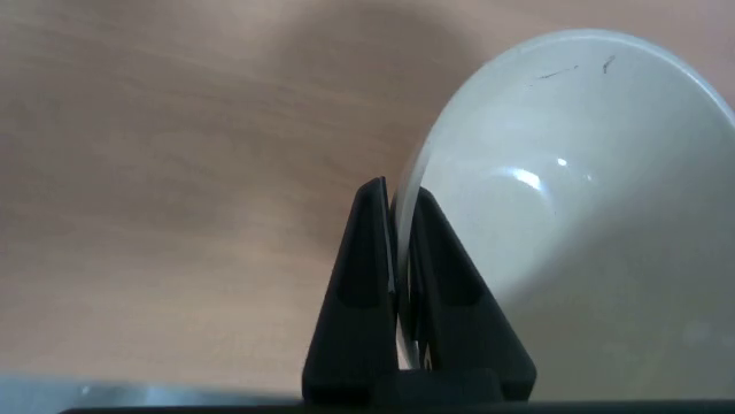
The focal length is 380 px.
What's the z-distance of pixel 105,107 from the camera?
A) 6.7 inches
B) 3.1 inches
A)
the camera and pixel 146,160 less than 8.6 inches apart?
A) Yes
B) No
A)
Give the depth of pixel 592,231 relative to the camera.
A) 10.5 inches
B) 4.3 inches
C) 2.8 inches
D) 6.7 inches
D)
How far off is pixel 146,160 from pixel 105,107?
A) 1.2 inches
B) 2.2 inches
A)
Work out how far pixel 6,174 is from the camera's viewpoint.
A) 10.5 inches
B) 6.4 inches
B)
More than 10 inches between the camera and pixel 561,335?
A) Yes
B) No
B)
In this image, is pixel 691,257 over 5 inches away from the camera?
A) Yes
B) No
A)
